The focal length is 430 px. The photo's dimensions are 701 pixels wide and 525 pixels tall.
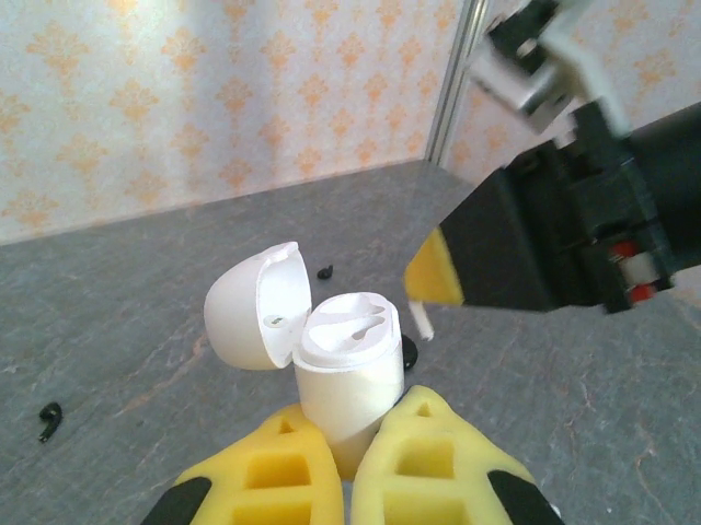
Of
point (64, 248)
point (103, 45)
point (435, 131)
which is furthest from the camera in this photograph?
point (435, 131)

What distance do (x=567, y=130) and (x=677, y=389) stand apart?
1.561ft

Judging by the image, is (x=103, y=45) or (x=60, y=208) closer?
(x=103, y=45)

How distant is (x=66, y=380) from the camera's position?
39.5cm

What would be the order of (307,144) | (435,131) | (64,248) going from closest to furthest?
1. (64,248)
2. (307,144)
3. (435,131)

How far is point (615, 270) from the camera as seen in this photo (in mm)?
136

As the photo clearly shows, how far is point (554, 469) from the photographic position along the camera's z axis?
0.393m

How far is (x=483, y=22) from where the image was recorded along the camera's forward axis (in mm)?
823

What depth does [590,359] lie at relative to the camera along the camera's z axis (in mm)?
519

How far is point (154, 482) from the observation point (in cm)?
33.3

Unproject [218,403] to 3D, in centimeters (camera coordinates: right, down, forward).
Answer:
(-11.8, 13.0, 39.9)

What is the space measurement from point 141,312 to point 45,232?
214 mm

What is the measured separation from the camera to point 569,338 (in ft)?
1.790

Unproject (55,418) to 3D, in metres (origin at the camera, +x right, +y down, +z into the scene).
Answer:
(-0.244, 0.131, 0.359)

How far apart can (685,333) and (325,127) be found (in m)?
0.637

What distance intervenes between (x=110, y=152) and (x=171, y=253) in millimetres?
158

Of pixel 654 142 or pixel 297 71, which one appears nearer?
pixel 654 142

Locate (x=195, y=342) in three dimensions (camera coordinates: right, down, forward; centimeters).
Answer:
(-15.7, 8.4, 45.2)

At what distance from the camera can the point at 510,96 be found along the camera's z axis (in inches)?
7.01

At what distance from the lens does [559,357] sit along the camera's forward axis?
1.688 ft

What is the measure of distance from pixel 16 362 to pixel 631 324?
0.728 meters

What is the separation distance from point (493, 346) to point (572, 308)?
166 millimetres
